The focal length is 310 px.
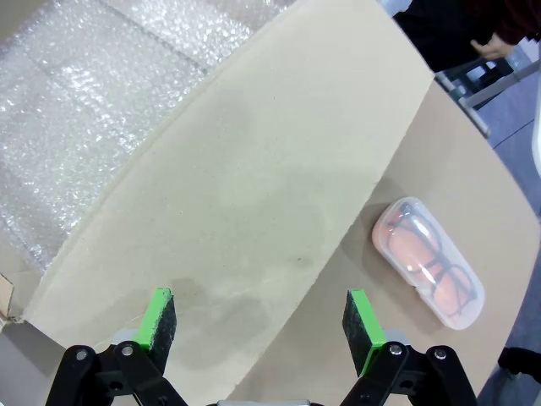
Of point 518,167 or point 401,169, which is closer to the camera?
point 401,169

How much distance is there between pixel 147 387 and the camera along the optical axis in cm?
6.9

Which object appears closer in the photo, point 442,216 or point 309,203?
point 309,203

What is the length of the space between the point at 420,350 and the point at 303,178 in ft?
0.776

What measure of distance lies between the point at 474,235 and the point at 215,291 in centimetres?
29.9

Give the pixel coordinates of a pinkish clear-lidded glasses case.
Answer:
[429,261]

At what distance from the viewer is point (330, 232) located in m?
0.186

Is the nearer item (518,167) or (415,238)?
(415,238)

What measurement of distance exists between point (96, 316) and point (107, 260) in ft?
0.105

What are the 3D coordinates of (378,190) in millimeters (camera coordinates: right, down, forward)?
(100, -17, 273)

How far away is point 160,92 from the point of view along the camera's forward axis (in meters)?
0.237

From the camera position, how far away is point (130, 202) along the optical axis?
0.140 m

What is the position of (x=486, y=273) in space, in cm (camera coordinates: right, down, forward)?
(26.0, 7.8, 30.0)

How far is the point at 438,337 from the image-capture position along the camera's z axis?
277mm

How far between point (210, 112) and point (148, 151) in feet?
0.126

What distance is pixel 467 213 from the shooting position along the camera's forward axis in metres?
0.298

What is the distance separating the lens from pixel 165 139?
0.475ft

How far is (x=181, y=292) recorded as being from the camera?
0.153 m
